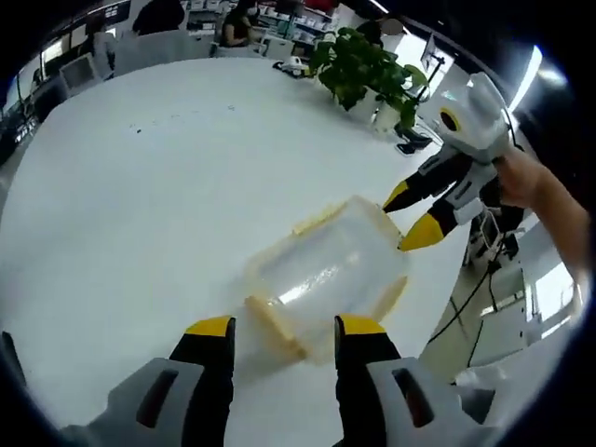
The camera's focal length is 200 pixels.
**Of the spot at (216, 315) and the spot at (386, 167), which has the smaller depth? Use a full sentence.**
Comparing how far the spot at (216, 315) and the spot at (386, 167) are from the camera, the nearer is the spot at (216, 315).

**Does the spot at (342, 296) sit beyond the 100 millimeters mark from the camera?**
yes

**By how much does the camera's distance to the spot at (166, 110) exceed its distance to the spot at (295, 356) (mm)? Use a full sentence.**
The difference in camera distance, the spot at (166, 110) minus the spot at (295, 356), is 132 millimeters.

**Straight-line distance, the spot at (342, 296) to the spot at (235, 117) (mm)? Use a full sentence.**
The direct distance between the spot at (342, 296) and the spot at (235, 117) works out to 375 millimeters.

